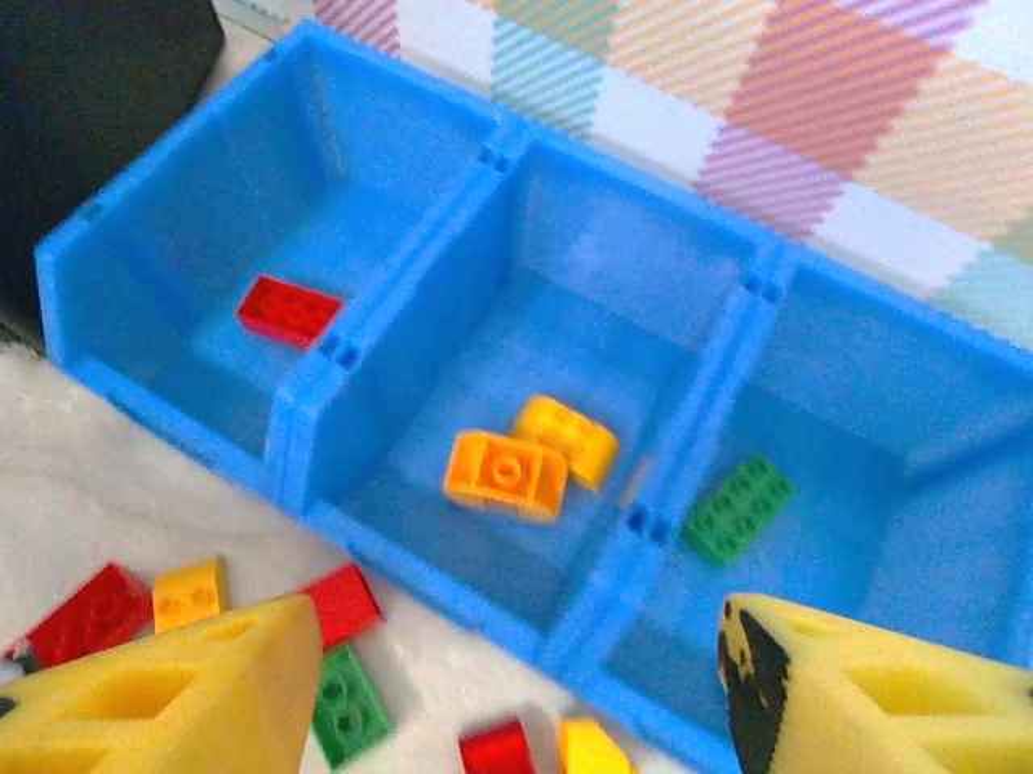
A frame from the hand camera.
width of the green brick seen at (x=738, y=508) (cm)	3.3
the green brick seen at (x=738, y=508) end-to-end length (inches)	2.7
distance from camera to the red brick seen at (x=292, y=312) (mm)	386
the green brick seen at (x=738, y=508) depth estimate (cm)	35.6
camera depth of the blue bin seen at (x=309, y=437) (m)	0.274
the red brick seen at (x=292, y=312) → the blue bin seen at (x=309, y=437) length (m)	0.139
